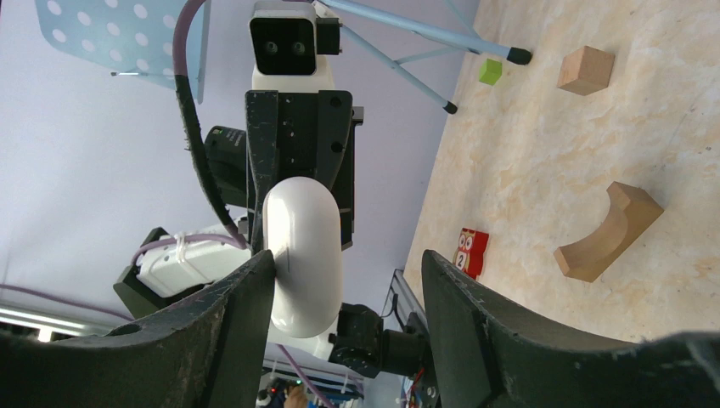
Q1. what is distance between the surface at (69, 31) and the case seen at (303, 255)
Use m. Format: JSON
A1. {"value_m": 0.688}

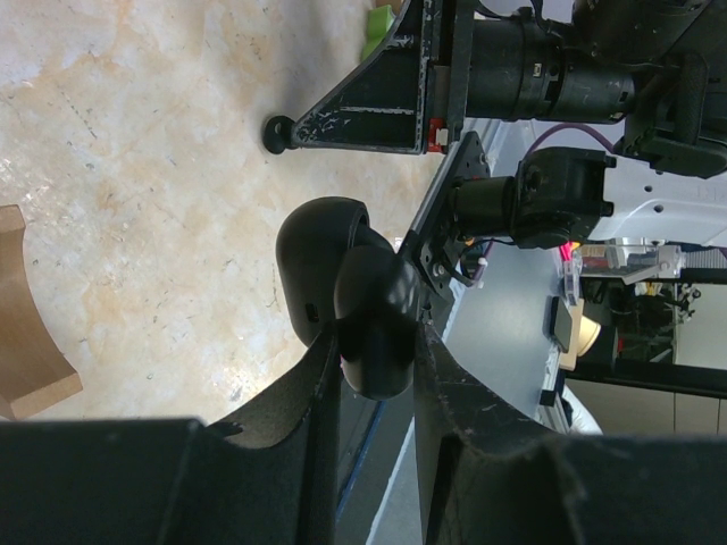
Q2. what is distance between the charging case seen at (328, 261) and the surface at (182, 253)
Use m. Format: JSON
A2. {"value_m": 0.155}

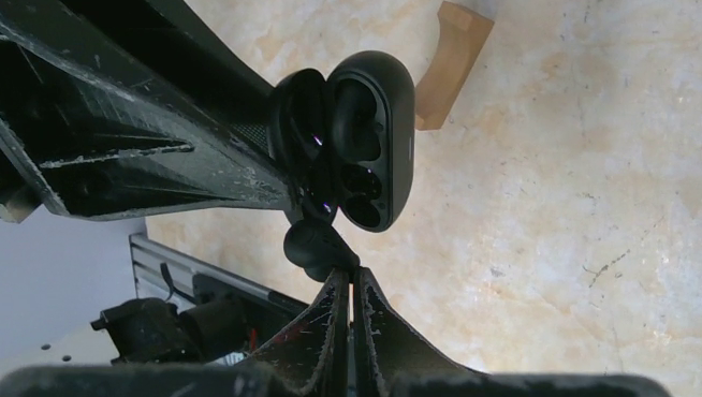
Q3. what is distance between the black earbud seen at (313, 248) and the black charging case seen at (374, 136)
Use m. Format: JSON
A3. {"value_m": 0.040}

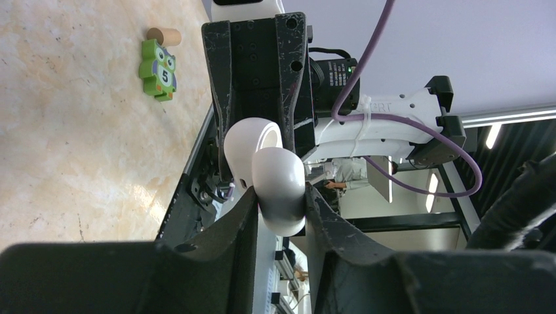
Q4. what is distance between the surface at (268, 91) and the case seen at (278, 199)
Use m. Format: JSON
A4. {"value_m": 0.110}

